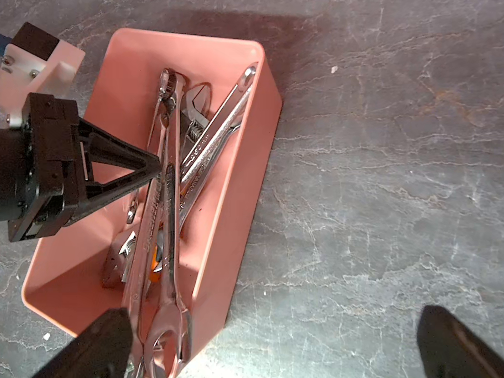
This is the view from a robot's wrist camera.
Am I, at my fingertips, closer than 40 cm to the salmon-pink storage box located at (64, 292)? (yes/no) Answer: yes
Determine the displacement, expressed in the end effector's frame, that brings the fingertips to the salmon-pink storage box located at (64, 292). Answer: left 18.0 cm, then down 14.3 cm, then forward 13.2 cm
